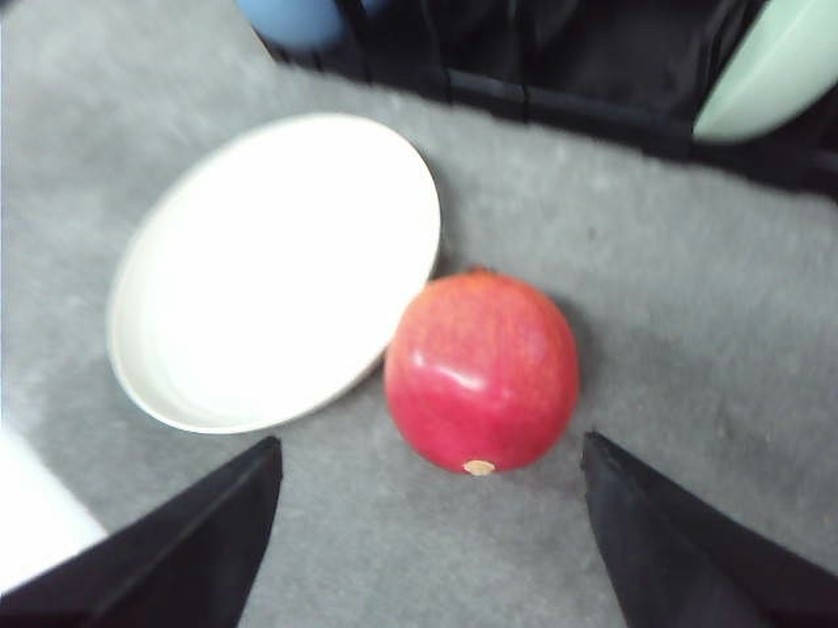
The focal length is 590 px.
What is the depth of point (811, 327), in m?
0.241
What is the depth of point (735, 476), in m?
0.226
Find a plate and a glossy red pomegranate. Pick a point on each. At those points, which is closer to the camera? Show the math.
Plate: pixel (269, 268), depth ≈ 35.6 cm
Glossy red pomegranate: pixel (482, 372), depth ≈ 20.5 cm
Depths: 20.5 < 35.6
Closer: glossy red pomegranate
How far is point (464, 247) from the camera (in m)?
0.315
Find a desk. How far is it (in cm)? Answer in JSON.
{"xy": [681, 301], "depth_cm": 26.3}
